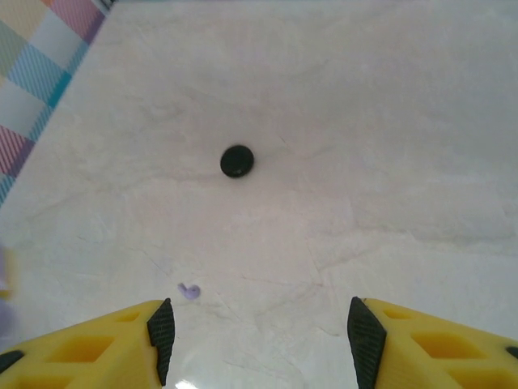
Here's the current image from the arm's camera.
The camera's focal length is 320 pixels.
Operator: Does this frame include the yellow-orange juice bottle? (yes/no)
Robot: No.
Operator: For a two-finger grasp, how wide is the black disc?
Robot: 4.8 cm.
